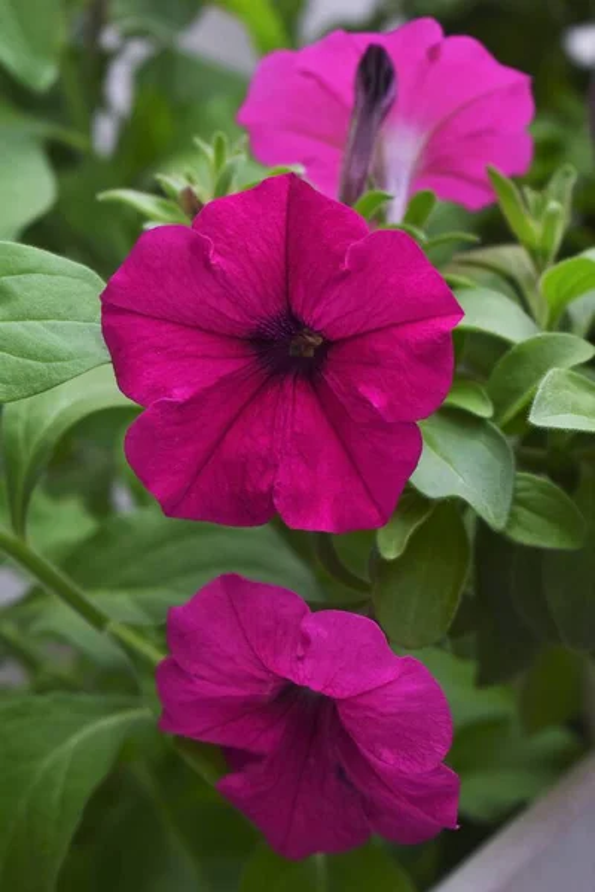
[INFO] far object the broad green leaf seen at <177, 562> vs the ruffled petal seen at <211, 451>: broad green leaf
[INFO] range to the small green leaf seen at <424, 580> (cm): 33.2
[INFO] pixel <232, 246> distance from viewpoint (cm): 31.0
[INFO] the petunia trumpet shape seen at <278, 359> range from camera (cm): 32.5
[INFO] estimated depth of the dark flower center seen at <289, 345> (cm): 32.7
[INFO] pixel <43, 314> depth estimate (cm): 31.1
